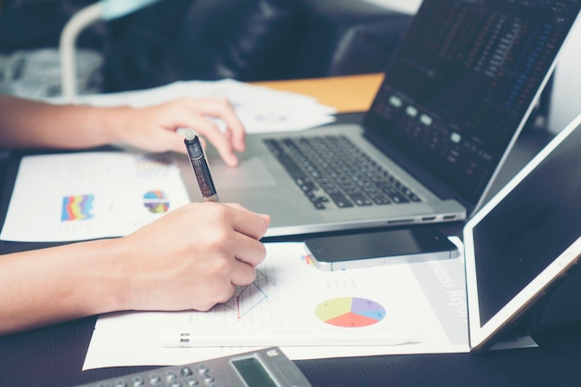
the black smartphone @ (379,248) span (inches) ... 4.5
the laptop keyboard @ (338,173) or the white paper document @ (303,316) farther away ... laptop keyboard
the black smartphone @ (379,248) camera distance (inches) ... 30.0
distance from the laptop keyboard @ (338,173) to the black smartphone @ (379,248) (inches) ... 5.8
